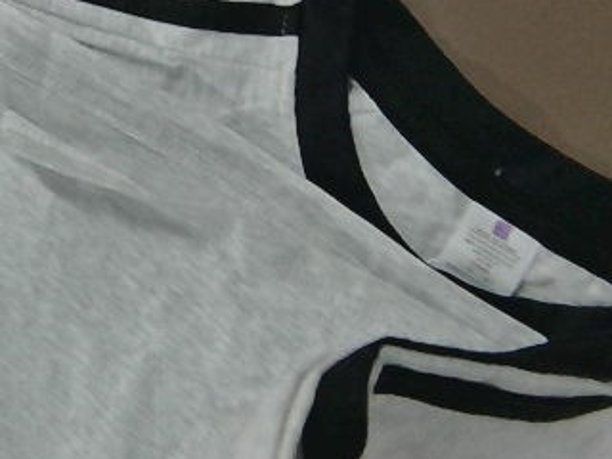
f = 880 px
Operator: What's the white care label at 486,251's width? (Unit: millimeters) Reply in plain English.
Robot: Width-wise, the white care label at 486,251 comes in at 26 millimeters.
